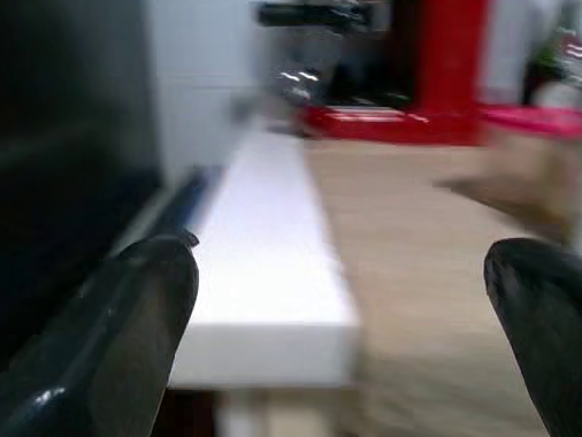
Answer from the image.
How far does the surface at [360, 277] lie from the point of view of this shot in meters? Tell me briefly.
Looks like 0.236 metres.

Which one is more distant from the lens: the surface at [253, 255] or the surface at [189, 303]? Answer in a sentence.
The farther one is the surface at [253, 255].

Who's closer to the camera, the surface at [557, 178] or the surface at [343, 383]? Answer in a sentence.
The surface at [343, 383] is the nearer one.

What's the depth to the surface at [364, 360] in meters? Answer in a sentence.
It's roughly 0.219 metres from the lens.

Tell me the distance from the viewpoint to the surface at [313, 276]. Use meters. Answer in a sentence.
The surface at [313, 276] sits about 0.237 metres away.

